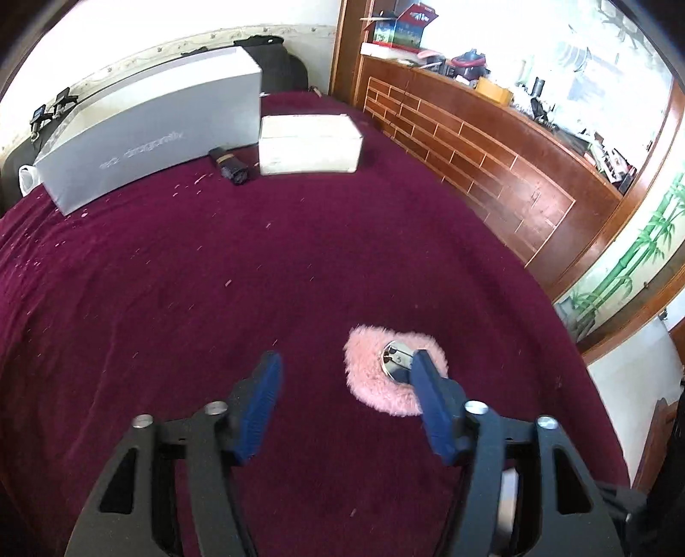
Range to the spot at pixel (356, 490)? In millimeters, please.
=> 103
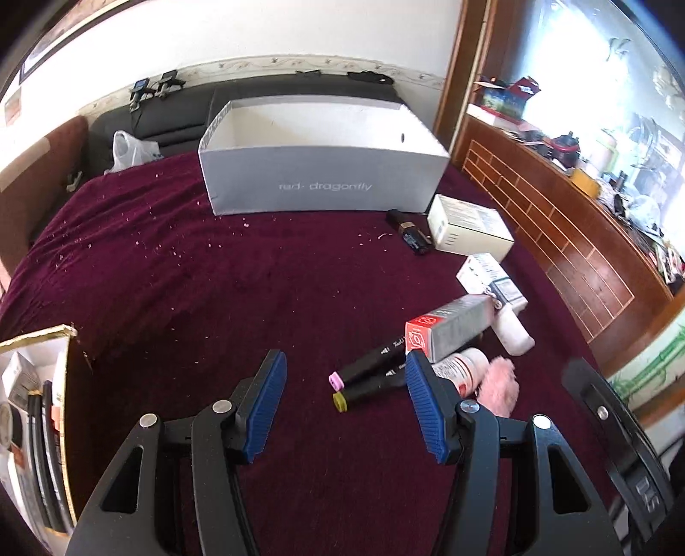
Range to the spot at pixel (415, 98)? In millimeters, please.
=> 1246
